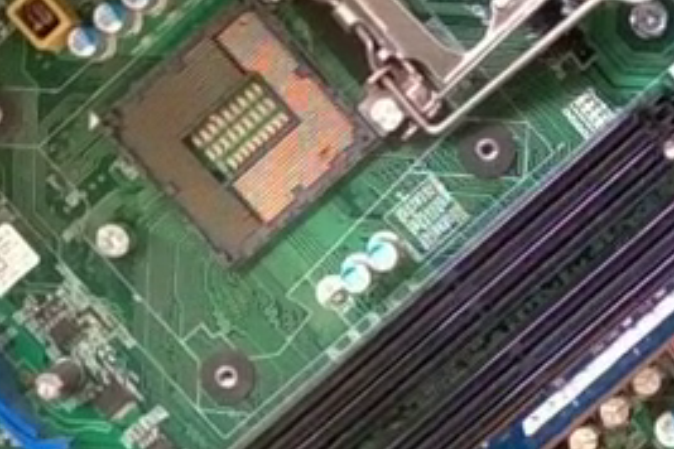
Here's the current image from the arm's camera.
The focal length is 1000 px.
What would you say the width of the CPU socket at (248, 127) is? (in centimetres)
About 4.0 centimetres.

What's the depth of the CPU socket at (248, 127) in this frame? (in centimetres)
About 21.2 centimetres.

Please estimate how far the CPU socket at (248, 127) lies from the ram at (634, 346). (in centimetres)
About 9.3 centimetres.

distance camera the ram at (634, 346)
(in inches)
About 7.3 inches.

